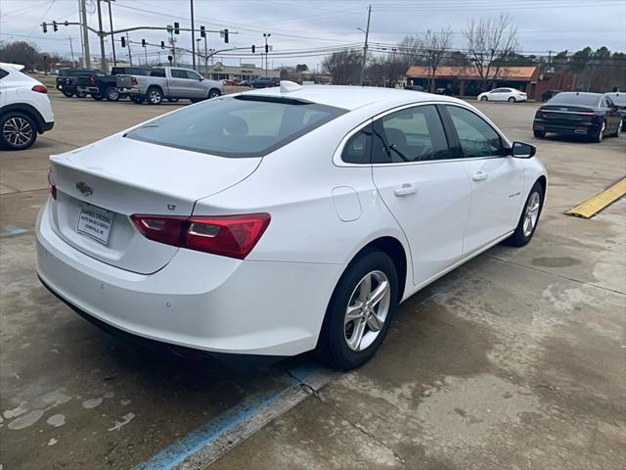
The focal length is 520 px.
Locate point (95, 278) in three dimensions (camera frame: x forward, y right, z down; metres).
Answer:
(2.47, -1.04, 0.21)

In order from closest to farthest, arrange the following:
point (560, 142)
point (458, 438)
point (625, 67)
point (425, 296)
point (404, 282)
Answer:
point (458, 438) → point (404, 282) → point (425, 296) → point (560, 142) → point (625, 67)

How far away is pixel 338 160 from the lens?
2781 mm

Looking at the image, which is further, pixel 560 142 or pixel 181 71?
pixel 181 71

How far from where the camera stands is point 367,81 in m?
67.3

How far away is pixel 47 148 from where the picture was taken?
34.3 ft

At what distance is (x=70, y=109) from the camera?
2067 centimetres

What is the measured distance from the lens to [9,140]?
986cm

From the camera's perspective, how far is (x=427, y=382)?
119 inches

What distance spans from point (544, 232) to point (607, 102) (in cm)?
1391

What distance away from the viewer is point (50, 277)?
111 inches

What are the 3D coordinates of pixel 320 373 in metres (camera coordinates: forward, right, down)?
(3.05, 0.04, 0.81)

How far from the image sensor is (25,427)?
249 cm

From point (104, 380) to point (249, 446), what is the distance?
99 centimetres

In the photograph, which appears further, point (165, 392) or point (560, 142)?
point (560, 142)

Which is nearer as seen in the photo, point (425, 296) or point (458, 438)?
point (458, 438)

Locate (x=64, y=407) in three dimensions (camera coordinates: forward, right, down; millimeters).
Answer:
(2633, -1263, 876)

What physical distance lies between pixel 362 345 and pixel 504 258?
2721mm

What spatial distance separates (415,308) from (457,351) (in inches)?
25.8

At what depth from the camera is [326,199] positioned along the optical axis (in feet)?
8.50

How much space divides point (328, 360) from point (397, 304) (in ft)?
2.28

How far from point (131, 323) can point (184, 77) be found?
83.7 ft

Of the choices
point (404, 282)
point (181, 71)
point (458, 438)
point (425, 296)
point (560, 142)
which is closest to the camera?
point (458, 438)
